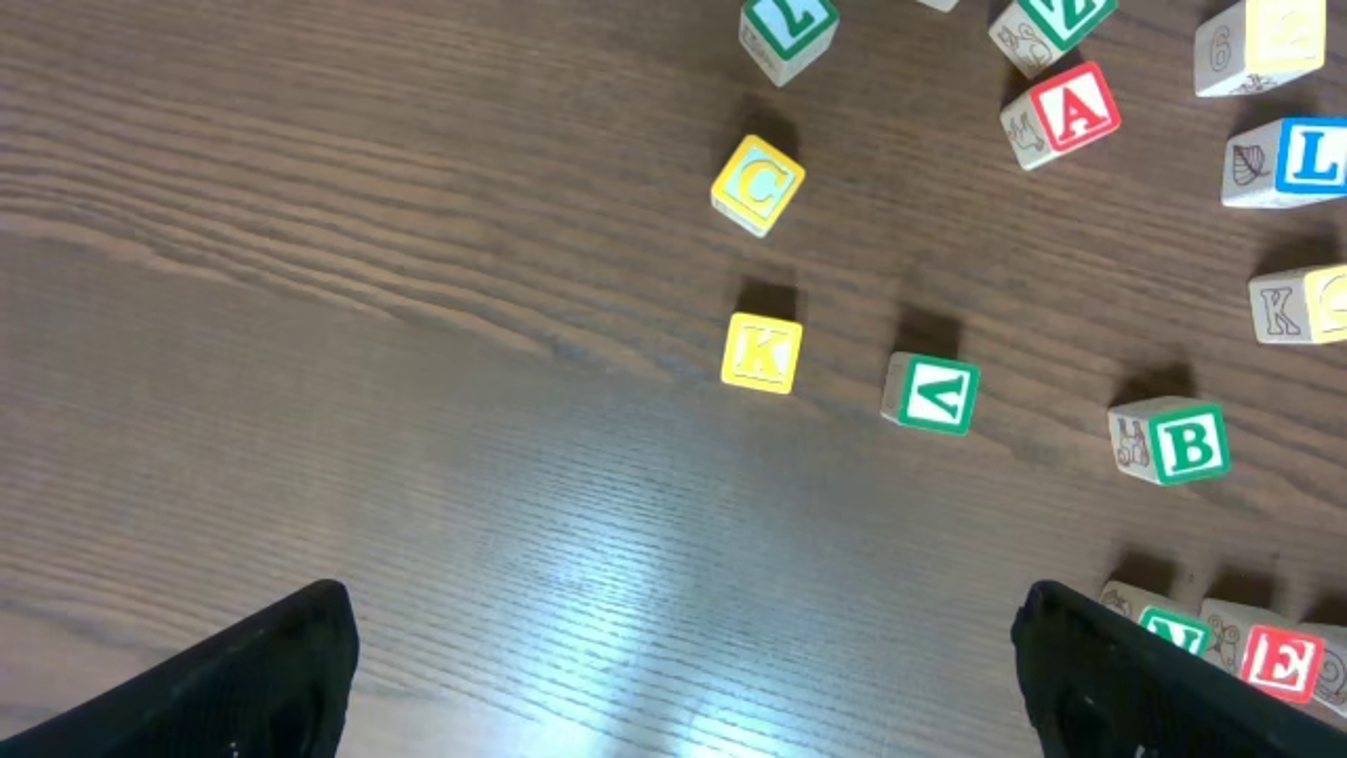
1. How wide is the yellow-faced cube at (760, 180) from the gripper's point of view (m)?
Maybe 0.030 m.
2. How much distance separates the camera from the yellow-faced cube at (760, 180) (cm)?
I'd estimate 28.4 cm.
